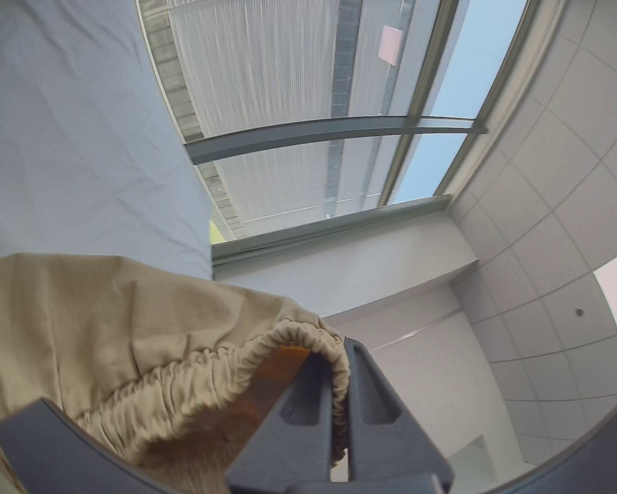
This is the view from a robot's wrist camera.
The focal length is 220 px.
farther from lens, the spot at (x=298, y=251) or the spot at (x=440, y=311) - The spot at (x=440, y=311)
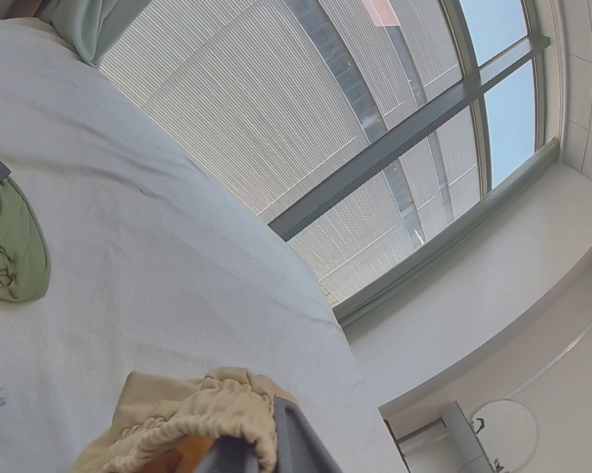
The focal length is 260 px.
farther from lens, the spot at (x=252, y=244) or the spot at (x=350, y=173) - The spot at (x=350, y=173)
